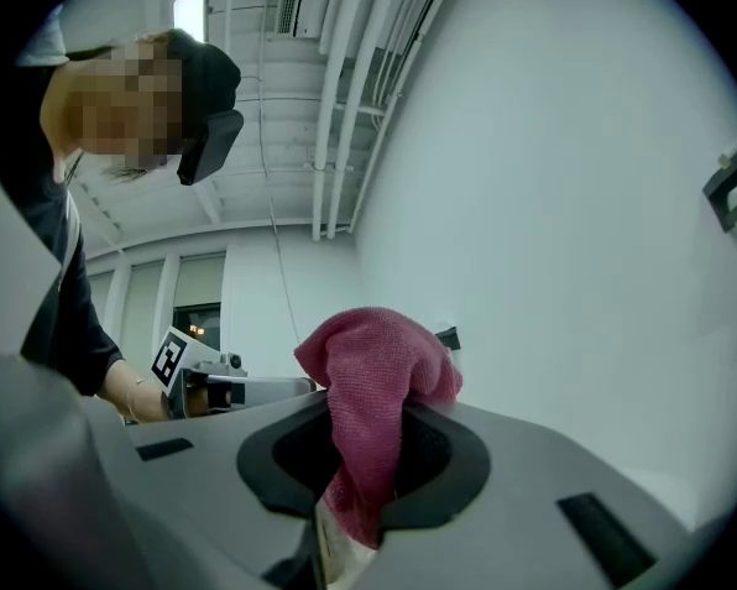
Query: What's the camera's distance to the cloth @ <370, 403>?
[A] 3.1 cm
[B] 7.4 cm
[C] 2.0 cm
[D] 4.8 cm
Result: B
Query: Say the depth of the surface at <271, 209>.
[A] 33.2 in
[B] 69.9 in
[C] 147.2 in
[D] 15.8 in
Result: B
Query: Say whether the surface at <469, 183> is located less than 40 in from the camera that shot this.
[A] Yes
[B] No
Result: A
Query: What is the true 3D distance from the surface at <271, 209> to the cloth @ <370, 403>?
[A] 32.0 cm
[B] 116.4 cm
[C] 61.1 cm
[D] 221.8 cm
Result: D
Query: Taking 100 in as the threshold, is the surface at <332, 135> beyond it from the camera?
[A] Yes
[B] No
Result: B
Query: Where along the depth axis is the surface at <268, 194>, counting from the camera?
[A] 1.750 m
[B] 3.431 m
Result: A
